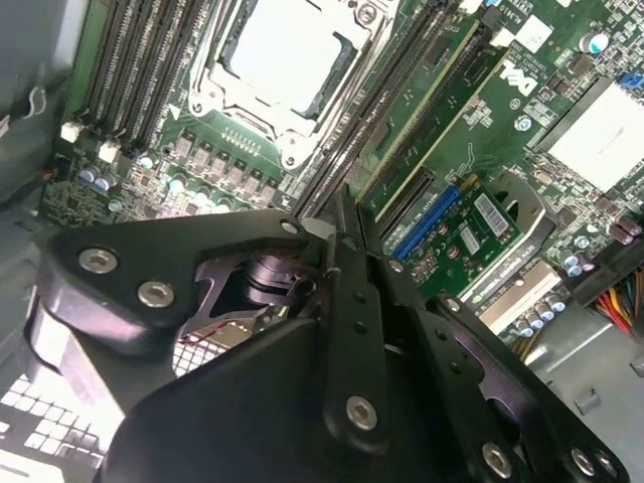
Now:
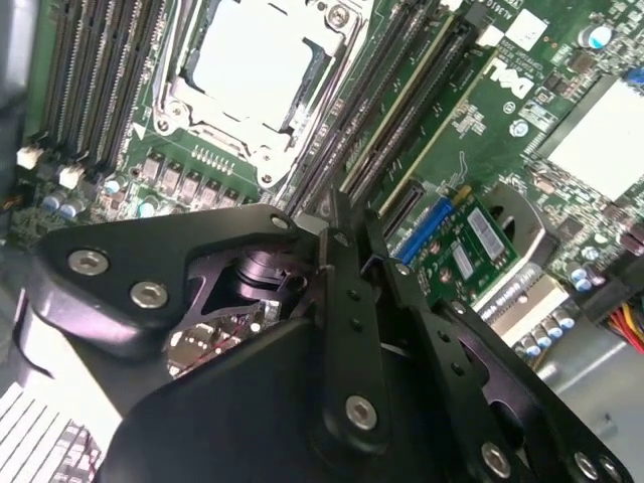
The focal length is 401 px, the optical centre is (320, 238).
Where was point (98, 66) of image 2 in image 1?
[141, 50]
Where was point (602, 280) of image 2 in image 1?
[592, 266]
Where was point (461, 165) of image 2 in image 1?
[469, 155]
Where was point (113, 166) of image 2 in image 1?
[147, 144]
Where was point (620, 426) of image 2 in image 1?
[603, 399]
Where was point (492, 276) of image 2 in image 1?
[497, 250]
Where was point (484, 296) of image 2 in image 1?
[489, 269]
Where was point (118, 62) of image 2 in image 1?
[160, 47]
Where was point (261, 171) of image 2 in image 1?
[285, 154]
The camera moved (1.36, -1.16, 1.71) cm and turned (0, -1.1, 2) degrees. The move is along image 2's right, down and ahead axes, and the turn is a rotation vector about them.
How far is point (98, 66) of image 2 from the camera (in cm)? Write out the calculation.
In image 1: (141, 50)
Lens distortion: small
Corrected for the turn = (141, 50) rotated by (0, 1.1, -2) degrees = (144, 58)
Disparity in x = 144 - 98 = 46 px
Pixels from centre = 144 - 320 = -176 px
Depth = (focal length * move right - pixels from centre * move ahead) / disparity = (401 * 1.36 - (-176) * 1.71) / 46 = (545.36 - (-300.96)) / 46 = 846.32 / 46 = 18.4 cm
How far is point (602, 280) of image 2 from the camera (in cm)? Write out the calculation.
In image 1: (592, 266)
Lens distortion: small
Corrected for the turn = (592, 266) rotated by (0, 1.1, -2) degrees = (604, 257)
Disparity in y = 257 - 280 = -23 px
Pixels from centre = 257 - 238 = 19 px
Depth = (focal length * move down - pixels from centre * move ahead) / disparity = (401 * (-1.16) - 19 * 1.71) / (-23) = (-465.16 - 32.49) / (-23) = -497.65 / (-23) = 21.6 cm
